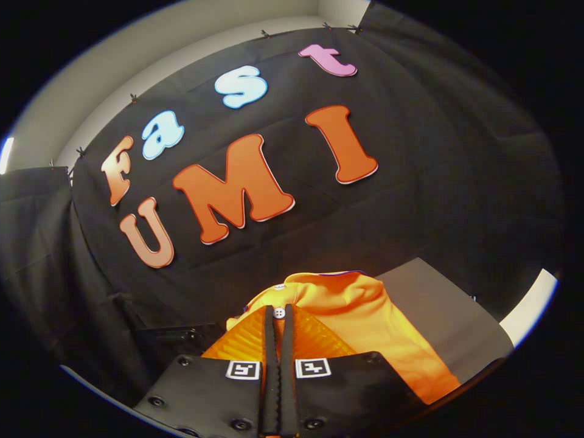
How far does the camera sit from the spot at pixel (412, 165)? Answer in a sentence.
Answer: The spot at pixel (412, 165) has a depth from the camera of 607 mm.
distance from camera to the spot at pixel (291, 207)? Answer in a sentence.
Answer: From the lens, the spot at pixel (291, 207) is about 644 mm away.
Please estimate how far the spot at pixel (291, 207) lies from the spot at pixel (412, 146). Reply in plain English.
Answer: Straight-line distance, the spot at pixel (291, 207) to the spot at pixel (412, 146): 546 mm.
